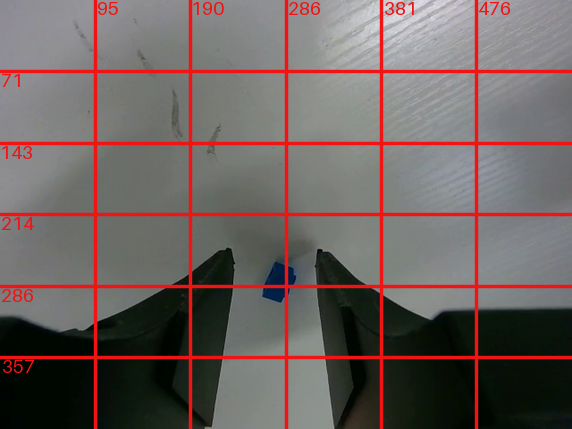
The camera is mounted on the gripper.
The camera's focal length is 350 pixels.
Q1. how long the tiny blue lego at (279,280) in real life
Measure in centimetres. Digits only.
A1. 1.8

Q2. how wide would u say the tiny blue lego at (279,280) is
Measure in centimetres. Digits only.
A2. 1.1

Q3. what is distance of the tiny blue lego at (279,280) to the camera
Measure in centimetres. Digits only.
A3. 16.1

